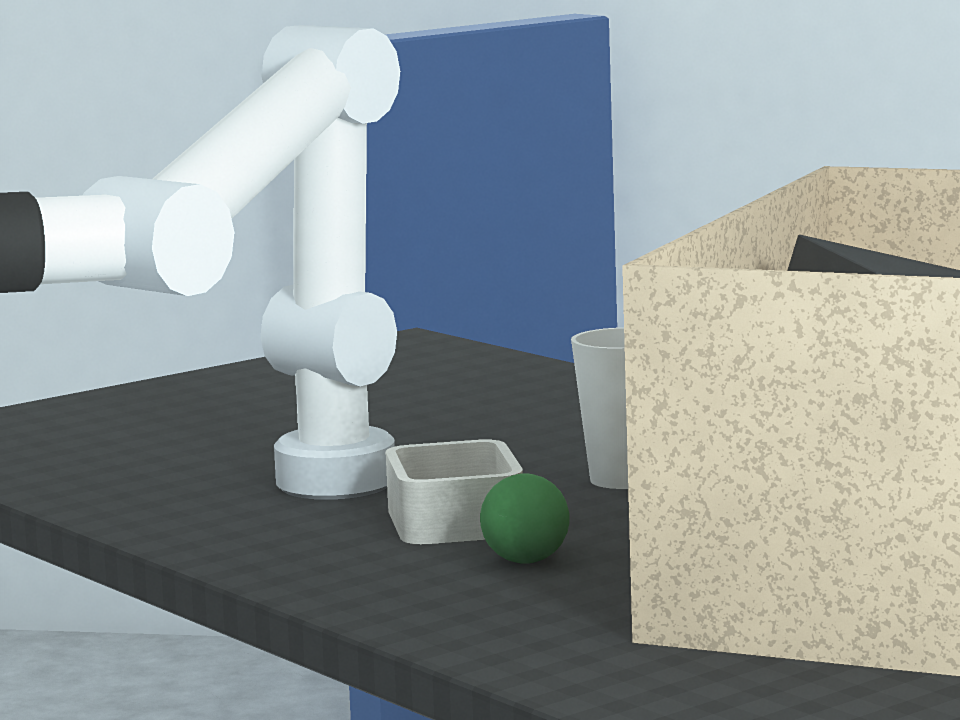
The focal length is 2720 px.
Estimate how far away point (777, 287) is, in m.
1.482
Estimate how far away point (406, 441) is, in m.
2.051
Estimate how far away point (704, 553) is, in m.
1.533
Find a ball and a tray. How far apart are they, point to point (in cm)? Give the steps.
Ball: pixel (524, 518), depth ≈ 169.6 cm
Tray: pixel (444, 498), depth ≈ 177.3 cm
Offset in the image plane ≈ 5.2 cm
Depth offset = 177.3 - 169.6 = 7.7 cm
Total distance = √(offset in the image plane² + depth offset²) = √(5.2² + 7.7²) = 9.3 cm
